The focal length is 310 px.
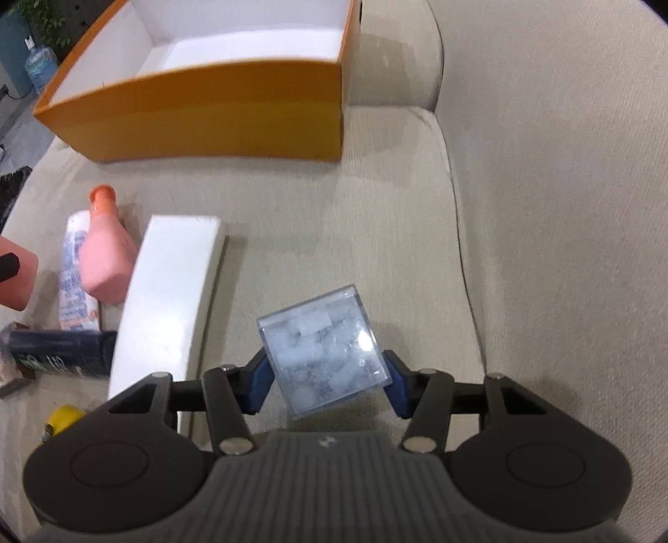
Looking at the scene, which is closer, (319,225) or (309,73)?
(309,73)

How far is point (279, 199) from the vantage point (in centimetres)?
24.3

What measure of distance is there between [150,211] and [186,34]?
277mm

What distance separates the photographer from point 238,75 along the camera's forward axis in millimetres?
154

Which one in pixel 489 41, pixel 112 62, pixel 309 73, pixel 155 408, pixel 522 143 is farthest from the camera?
pixel 112 62

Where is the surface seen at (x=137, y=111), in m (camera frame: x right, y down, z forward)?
(-0.148, -0.131, 0.182)

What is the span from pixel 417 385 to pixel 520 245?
0.14m

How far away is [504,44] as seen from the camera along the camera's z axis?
0.599 feet

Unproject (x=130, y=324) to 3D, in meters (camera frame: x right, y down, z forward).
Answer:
(-0.131, 0.028, 0.176)

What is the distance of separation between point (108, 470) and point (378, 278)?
0.654 feet

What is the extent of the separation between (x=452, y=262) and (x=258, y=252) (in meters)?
0.15

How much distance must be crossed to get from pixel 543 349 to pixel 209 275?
0.21 meters

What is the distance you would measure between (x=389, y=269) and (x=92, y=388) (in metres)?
0.25

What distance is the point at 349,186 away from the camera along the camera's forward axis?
248 mm

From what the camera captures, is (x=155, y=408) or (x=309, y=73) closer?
(x=155, y=408)

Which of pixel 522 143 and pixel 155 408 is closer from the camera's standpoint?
pixel 155 408

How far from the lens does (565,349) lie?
0.14m

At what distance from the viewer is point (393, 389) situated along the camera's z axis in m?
0.11

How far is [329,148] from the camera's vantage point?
0.772 feet

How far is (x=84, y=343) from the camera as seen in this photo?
16.1cm

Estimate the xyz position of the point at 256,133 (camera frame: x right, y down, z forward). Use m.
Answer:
(-0.056, -0.114, 0.219)

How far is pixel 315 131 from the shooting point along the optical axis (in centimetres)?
21.3

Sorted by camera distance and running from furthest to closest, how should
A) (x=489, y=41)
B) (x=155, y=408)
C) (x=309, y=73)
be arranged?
(x=489, y=41)
(x=309, y=73)
(x=155, y=408)
